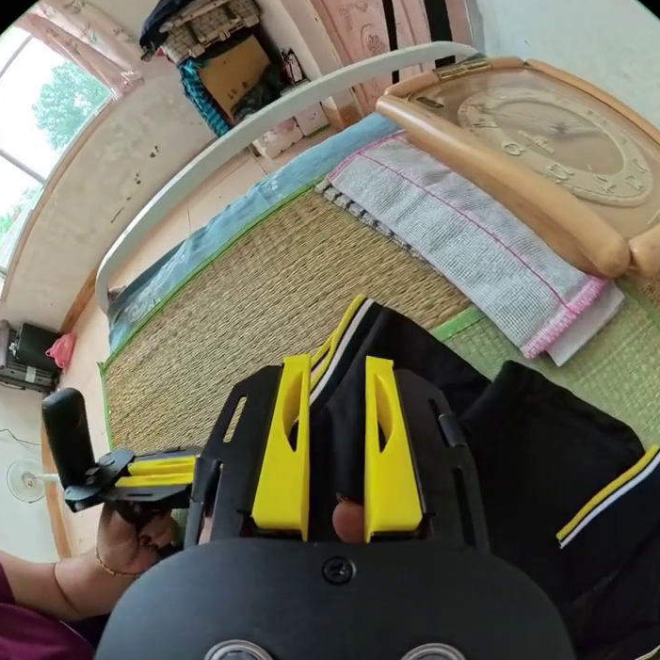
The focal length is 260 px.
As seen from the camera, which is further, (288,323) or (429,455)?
(288,323)

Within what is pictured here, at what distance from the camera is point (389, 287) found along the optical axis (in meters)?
0.242

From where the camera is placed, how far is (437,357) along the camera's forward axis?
197mm

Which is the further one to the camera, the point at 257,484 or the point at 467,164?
the point at 467,164

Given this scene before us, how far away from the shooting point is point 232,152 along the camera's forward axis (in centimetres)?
33.7

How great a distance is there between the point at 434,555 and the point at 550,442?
0.170 m

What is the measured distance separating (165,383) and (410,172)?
0.402 meters

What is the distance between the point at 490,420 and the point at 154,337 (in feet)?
1.430

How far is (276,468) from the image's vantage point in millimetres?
66

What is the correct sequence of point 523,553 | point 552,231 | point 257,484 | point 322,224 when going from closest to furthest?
1. point 257,484
2. point 523,553
3. point 552,231
4. point 322,224

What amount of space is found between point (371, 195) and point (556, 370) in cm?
25.0

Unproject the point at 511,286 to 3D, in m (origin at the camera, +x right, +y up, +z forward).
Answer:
(0.144, 0.038, 0.179)

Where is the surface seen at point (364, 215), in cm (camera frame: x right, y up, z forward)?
(3.8, 13.0, 28.2)

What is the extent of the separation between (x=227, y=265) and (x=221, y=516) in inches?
13.35

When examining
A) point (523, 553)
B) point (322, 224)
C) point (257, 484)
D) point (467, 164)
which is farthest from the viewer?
point (322, 224)

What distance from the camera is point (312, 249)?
0.968 ft

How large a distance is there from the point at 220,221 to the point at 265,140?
1408mm

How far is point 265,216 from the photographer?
1.138ft

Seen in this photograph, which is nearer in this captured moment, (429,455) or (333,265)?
(429,455)

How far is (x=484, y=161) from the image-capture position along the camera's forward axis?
18.1 cm

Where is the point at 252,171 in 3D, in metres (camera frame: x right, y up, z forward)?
(-0.522, 1.081, 1.590)

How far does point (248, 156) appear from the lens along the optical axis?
170.8 cm

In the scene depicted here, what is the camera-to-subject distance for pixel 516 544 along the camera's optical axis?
0.379 ft
